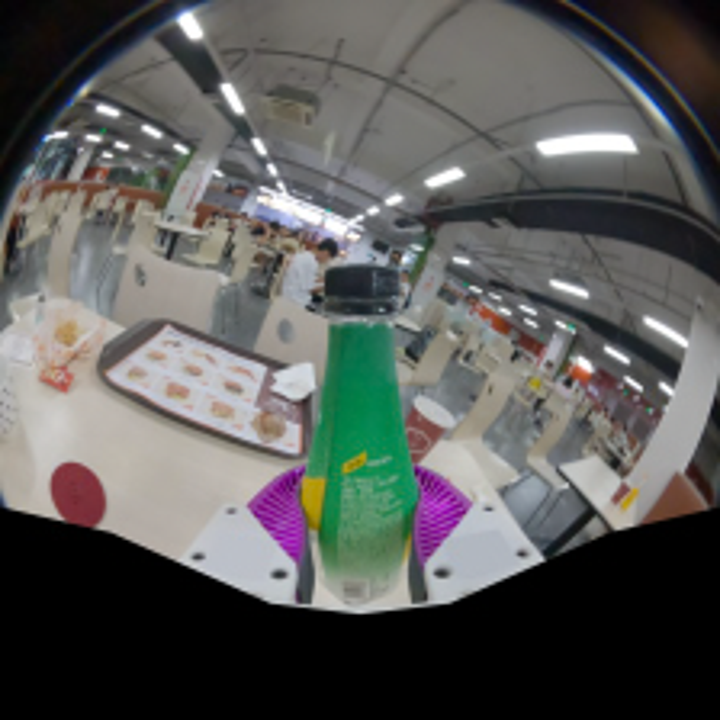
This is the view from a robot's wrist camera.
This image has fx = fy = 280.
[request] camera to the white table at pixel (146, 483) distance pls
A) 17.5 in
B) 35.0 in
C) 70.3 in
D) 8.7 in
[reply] D
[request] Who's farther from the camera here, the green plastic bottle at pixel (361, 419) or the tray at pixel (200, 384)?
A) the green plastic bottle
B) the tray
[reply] B
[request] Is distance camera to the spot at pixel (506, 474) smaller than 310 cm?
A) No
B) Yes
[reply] B
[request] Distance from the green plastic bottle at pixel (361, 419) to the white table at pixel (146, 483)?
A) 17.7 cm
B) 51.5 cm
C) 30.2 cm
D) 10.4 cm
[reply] C
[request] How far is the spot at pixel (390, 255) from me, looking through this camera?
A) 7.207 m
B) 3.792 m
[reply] A
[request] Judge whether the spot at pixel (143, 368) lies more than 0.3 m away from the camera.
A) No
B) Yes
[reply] B
